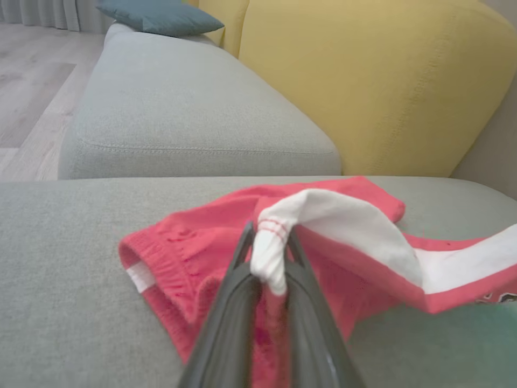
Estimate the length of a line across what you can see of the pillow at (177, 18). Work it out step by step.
Actual size ≈ 50.9 cm
Endpoints: (113, 18), (215, 18)
Apparent size = 215 - 113 = 102 px
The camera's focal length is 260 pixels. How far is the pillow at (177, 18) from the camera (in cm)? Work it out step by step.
Distance from the camera = focal length · actual size / apparent size = 260 · 50.9 / 102 = 129.7 cm
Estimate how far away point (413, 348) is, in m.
0.187
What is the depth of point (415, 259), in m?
0.150
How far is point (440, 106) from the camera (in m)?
0.527
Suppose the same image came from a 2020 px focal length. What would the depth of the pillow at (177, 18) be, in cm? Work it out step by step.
Distance from the camera = focal length · actual size / apparent size = 2020 · 50.9 / 102 = 1008.0 cm
